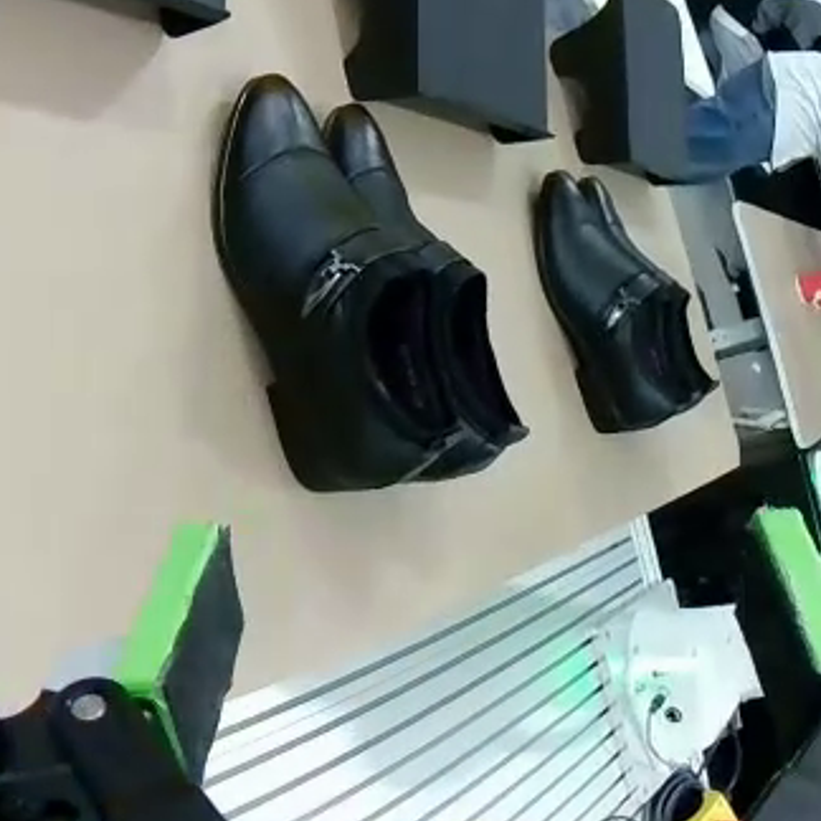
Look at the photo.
> The dark shoe @ (335, 290): how wide in m?
around 0.108 meters
> The dark shoe @ (335, 290) is how far from the camera in m?
around 0.503 meters
